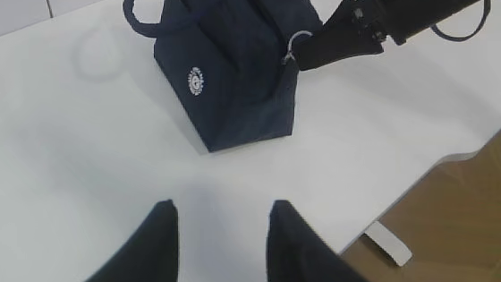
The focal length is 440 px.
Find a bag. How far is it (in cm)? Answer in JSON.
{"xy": [228, 42], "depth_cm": 47.1}
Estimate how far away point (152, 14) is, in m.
0.742
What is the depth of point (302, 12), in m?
0.461
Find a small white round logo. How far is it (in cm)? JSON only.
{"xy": [194, 81], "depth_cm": 54.6}
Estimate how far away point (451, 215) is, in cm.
136.0
